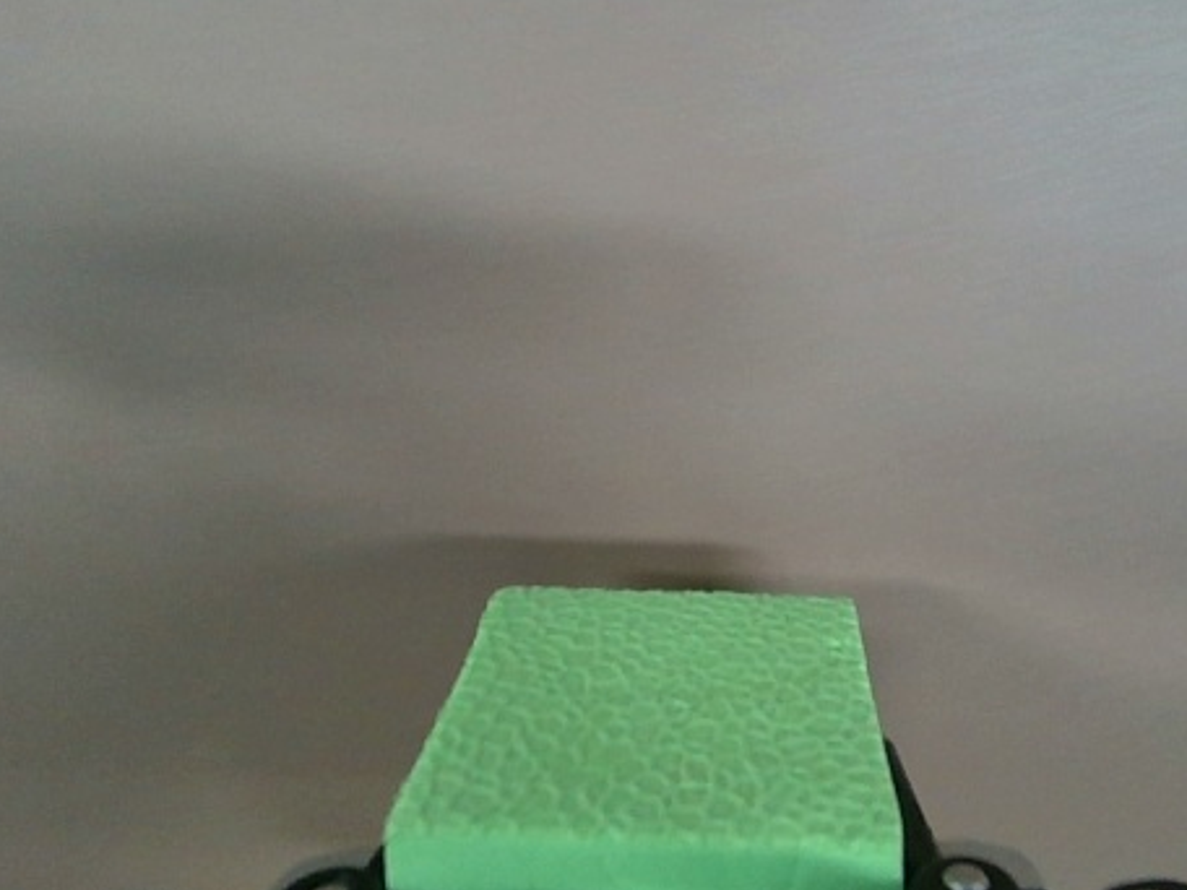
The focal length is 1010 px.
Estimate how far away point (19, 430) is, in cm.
18.1
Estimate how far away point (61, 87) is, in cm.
16.8
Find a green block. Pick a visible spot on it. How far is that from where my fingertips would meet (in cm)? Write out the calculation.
Where the fingertips would meet: at (674, 779), depth: about 16.4 cm
Green block: at (644, 826), depth: about 10.7 cm
Ahead = object depth - fingertip depth = 10.7 - 16.4 = -5.7 cm
Right of the fingertips: about 0.1 cm
Down from the fingertips: about -1.6 cm
Straight-line distance = sqrt(ahead^2 + right^2 + down^2) = sqrt((-5.7)^2 + 0.1^2 + (-1.6)^2) = 5.9 cm
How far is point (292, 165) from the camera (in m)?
0.172
